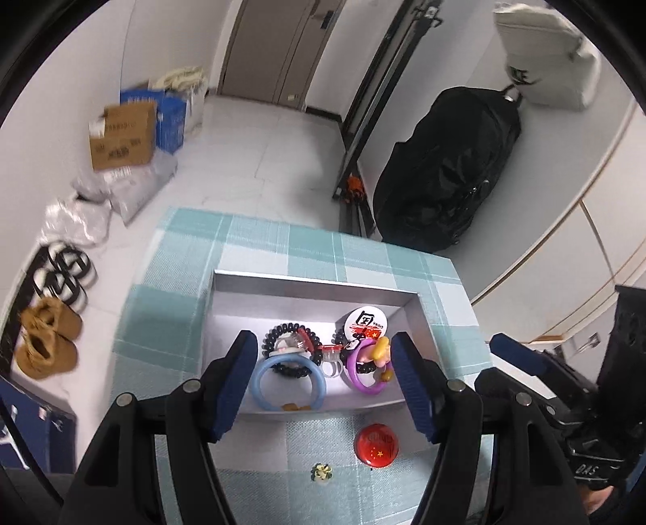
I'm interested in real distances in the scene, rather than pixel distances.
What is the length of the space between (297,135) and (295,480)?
5.895 feet

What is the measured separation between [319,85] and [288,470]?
96.76 inches

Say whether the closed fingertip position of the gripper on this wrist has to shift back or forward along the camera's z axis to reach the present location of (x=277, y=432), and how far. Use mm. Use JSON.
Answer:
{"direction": "forward", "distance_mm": 32}

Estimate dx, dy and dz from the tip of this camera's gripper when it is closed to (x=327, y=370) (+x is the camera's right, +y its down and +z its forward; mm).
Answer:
(5, 49, 78)

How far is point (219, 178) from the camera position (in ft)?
3.236

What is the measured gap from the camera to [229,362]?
0.286ft

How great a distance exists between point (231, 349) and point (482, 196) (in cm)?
52.7

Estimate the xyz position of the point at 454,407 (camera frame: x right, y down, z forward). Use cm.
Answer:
(4.0, 4.0, 6.0)

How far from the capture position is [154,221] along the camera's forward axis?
72.9 cm

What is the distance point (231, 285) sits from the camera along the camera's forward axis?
17.6 centimetres

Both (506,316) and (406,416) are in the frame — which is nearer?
(406,416)

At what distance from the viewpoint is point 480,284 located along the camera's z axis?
46.3 cm

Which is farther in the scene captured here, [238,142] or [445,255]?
[238,142]

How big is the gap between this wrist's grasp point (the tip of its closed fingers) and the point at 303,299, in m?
0.076

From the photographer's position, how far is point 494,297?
1.584 ft

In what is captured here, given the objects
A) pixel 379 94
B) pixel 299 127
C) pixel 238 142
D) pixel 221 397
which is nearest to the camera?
pixel 221 397

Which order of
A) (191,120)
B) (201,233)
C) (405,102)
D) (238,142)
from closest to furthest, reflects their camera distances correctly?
(201,233) < (405,102) < (191,120) < (238,142)

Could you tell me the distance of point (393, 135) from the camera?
95.6cm

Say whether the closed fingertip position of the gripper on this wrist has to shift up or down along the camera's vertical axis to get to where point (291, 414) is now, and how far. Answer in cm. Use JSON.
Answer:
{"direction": "down", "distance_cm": 4.5}

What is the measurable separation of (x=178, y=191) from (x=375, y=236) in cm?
81.2

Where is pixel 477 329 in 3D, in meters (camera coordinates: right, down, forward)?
(0.228, 0.079, 0.309)

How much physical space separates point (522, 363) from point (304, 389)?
0.182 metres

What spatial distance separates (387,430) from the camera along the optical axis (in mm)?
185

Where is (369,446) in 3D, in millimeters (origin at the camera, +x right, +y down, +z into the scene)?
(39, 143, 169)

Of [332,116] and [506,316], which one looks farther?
[332,116]

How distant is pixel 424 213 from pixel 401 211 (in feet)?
0.190

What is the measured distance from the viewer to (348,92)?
71.32 inches
